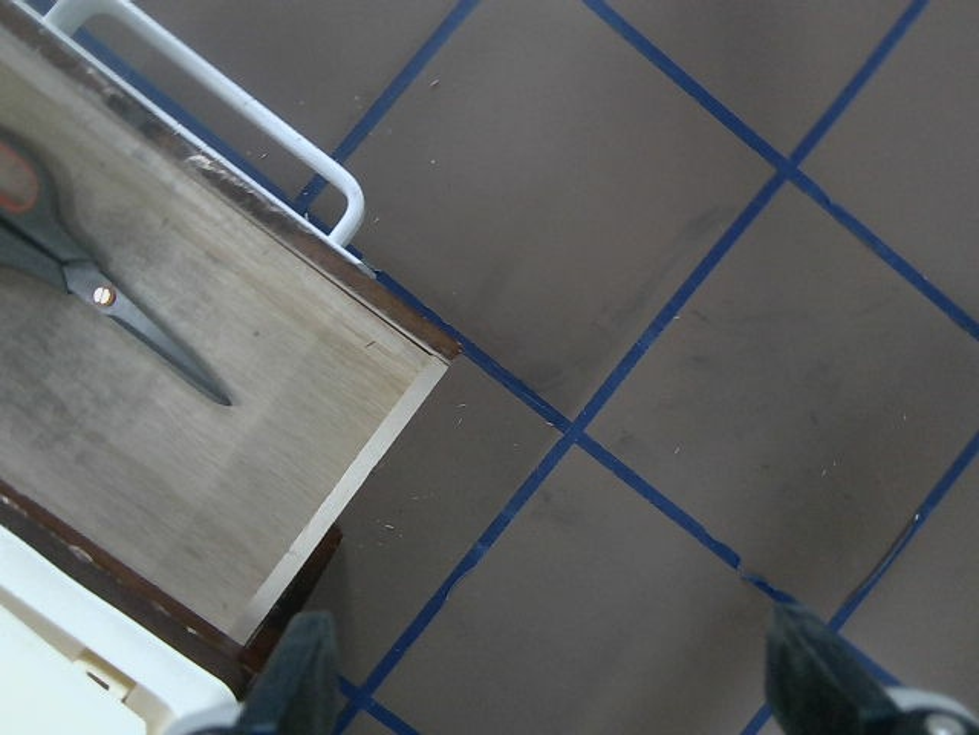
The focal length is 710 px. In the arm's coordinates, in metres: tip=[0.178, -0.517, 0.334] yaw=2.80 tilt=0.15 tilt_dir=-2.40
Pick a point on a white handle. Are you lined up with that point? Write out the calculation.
White handle: at (308, 153)
Where the gripper would land: (482, 465)
Offset right in the image: about -0.085 m
Offset up in the image: about 0.165 m
Image right, in the arm's axes = (cos(yaw), sin(yaw)) = (cos(2.80), sin(2.80)) = (-0.942, 0.335)
Image up, in the arm's axes = (-sin(yaw), cos(yaw)) = (-0.335, -0.942)
Move = offset right * image right + offset up * image up = -0.085 * (-0.942, 0.335) + 0.165 * (-0.335, -0.942) = (0.025, -0.184) m
New position = tip + move = (0.178, -0.517) + (0.025, -0.184) = (0.203, -0.701) m
Distance to move = sqrt(0.025^2 + (-0.184)^2) = 0.186 m
Lined up (within 0.02 m)? 0.186 >= 0.02, so no
